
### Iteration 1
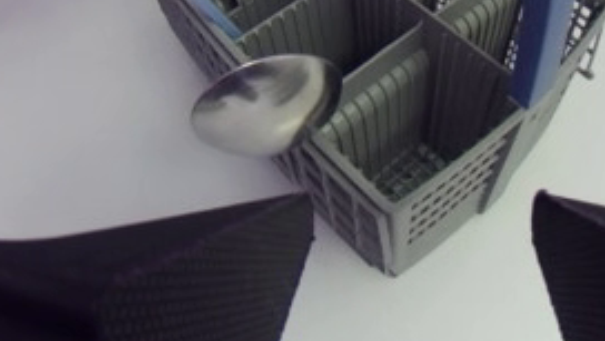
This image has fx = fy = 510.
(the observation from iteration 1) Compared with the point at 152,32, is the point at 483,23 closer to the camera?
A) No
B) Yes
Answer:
B
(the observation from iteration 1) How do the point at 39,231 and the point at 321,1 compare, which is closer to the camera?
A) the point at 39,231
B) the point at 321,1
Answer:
B

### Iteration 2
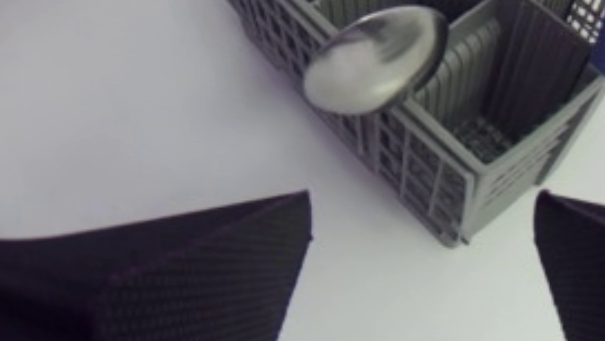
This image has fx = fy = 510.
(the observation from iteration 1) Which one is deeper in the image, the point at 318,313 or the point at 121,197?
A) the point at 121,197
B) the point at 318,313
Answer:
A

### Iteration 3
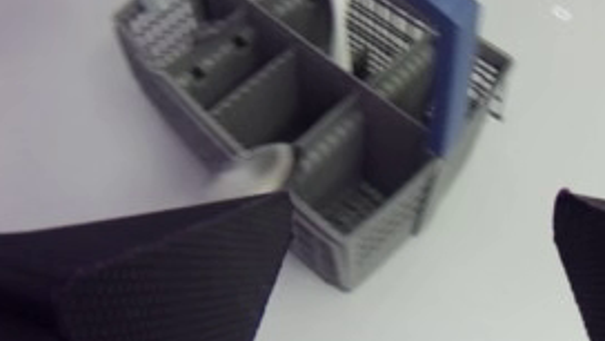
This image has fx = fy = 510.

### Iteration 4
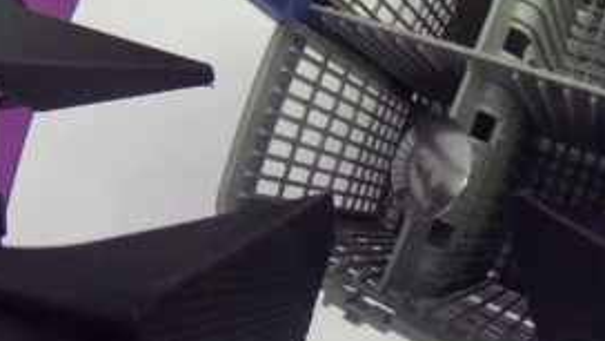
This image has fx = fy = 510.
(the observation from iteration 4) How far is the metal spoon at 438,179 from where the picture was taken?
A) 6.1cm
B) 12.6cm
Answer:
B
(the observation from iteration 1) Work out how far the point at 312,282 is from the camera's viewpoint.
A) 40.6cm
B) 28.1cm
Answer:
B
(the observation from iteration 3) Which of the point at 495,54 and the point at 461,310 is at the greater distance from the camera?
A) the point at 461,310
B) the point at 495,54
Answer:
A
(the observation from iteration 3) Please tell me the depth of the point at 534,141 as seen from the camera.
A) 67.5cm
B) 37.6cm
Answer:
B
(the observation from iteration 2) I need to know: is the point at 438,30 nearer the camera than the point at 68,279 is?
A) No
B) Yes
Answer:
A
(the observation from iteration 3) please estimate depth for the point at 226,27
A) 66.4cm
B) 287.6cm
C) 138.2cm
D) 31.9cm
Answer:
D
